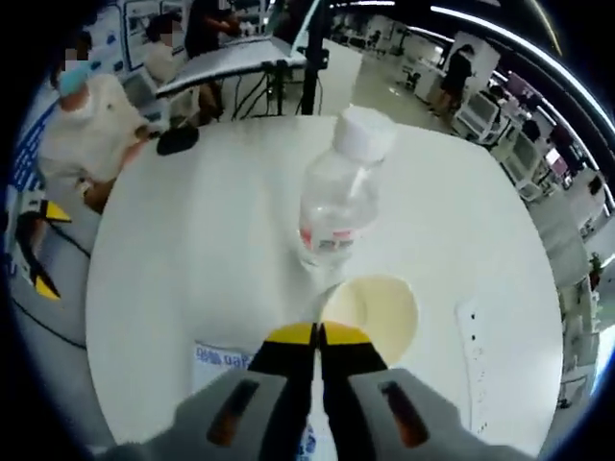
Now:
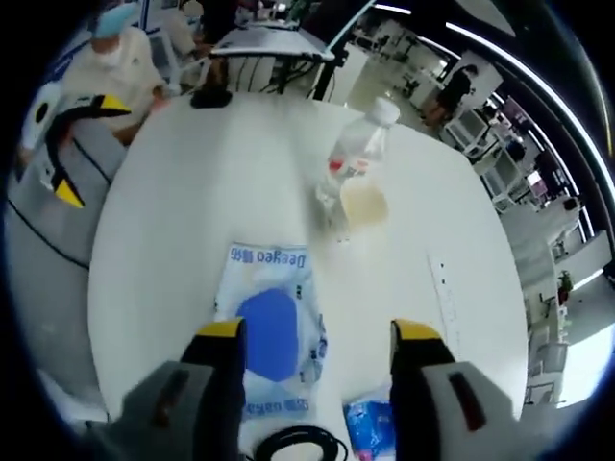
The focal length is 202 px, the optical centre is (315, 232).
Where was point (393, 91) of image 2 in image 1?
[396, 87]
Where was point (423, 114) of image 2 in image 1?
[431, 106]
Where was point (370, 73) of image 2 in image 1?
[369, 72]
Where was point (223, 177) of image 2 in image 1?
[185, 249]
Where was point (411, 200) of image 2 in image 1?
[433, 232]
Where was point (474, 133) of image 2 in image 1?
[486, 118]
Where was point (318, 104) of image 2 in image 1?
[303, 120]
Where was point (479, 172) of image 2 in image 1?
[499, 159]
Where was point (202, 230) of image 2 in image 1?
[169, 320]
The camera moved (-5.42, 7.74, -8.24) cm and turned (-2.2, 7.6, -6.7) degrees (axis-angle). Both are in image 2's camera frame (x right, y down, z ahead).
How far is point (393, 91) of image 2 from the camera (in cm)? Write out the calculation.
In image 1: (396, 87)
Lens distortion: too large to triangulate
Estimated depth: about 312.1 cm
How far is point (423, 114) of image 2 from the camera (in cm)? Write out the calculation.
In image 1: (431, 106)
Lens distortion: too large to triangulate
Estimated depth: about 272.6 cm
